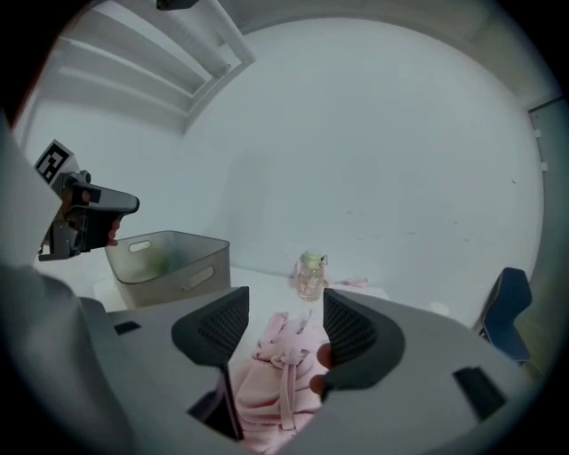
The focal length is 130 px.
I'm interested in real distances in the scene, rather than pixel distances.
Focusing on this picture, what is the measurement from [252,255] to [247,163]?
0.441 m

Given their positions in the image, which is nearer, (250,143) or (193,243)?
(193,243)

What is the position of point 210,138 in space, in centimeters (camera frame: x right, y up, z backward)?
(-41.9, 49.0, -62.5)

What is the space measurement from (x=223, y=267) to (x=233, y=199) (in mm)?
416

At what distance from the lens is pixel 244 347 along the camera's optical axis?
0.259 metres

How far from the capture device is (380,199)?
0.457 m

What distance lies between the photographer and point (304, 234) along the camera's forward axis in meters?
0.562

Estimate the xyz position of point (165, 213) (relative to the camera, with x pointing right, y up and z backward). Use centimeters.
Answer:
(-71.6, 6.9, -65.6)

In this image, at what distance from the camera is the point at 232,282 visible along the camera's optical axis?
553 millimetres

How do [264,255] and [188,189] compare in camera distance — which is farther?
[188,189]

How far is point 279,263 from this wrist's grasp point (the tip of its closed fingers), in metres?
0.524

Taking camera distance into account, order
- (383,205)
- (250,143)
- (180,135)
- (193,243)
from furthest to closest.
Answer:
(180,135), (250,143), (383,205), (193,243)

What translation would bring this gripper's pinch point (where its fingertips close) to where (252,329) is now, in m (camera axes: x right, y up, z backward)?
(-0.082, -0.240, -0.212)

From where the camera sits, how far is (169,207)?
67.5cm

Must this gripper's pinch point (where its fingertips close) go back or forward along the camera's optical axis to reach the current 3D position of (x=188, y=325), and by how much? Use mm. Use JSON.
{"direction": "back", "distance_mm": 68}

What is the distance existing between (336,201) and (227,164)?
0.547m

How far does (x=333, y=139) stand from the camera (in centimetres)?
47.2

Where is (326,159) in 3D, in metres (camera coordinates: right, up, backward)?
(0.167, 0.261, -0.493)

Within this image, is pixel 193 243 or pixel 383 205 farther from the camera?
pixel 383 205

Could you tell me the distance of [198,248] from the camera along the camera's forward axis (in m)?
0.395

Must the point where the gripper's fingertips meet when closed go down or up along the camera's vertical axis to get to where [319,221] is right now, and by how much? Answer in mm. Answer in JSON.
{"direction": "up", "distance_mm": 67}

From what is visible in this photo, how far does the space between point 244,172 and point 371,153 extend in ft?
1.820

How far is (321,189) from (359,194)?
152 mm

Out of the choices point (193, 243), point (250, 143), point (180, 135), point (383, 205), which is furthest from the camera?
point (180, 135)

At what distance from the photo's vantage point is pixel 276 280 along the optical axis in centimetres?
59.6

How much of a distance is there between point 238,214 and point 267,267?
29.1 cm

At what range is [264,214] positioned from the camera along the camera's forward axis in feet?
1.964
